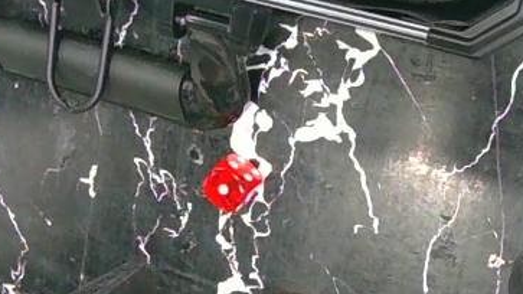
### Teleop here, how wide is the red die at pixel column 232, row 180 so I can set the jaws? Use cm. Answer in JSON.
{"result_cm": 1.9}

